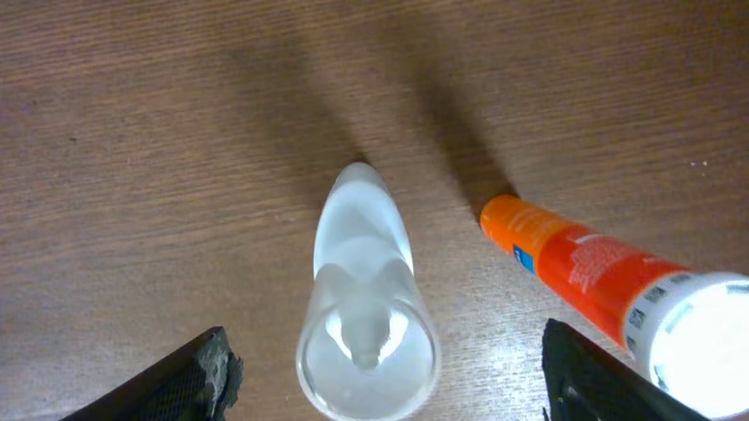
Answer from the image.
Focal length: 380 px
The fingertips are 12 centimetres off the work surface.
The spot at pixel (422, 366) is 14 centimetres above the work surface.
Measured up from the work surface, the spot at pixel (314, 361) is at 14 centimetres.
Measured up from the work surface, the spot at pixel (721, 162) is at 0 centimetres.
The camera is 21 centimetres above the work surface.
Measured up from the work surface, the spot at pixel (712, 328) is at 14 centimetres.
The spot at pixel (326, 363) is 14 centimetres above the work surface.
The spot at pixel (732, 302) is 14 centimetres above the work surface.
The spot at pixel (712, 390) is 14 centimetres above the work surface.
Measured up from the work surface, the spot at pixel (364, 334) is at 13 centimetres.
